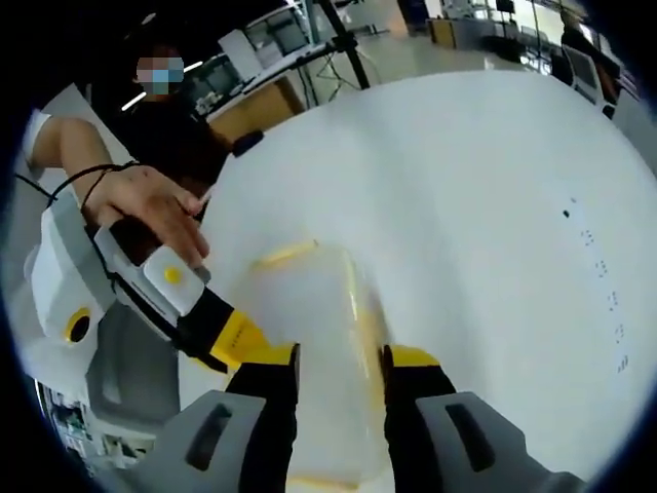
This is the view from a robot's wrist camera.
Input: What is the depth value of the point at <342, 336>? A rough figure will do. Write numbers in words.
Output: nineteen centimetres
Input: Estimate the true distance between the point at <487, 329> and the point at <379, 119>. A rough figure will do. Write numbers in words.
Output: thirty-seven centimetres
Input: I want to know how far the point at <376, 331> is from the point at <348, 260>. A rough figure will do. Write numbers in words.
Output: eight centimetres
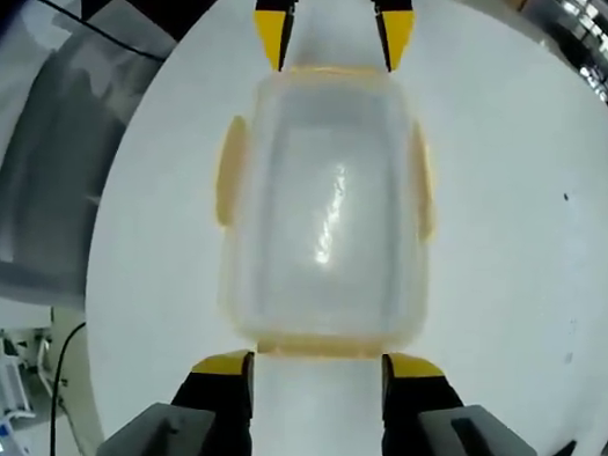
Input: What is the depth value of the side latches at <232, 188>? A rough figure will do. Write numbers in words.
Output: twenty-one centimetres
Input: Estimate the true distance between the point at <342, 163> and the side latches at <232, 188>. A rough figure will do. Write numbers in words.
Output: ten centimetres
Input: I want to know how far the point at <158, 110> is from the point at <209, 316>. A rough figure will do. Write numbers in words.
Output: twenty-five centimetres
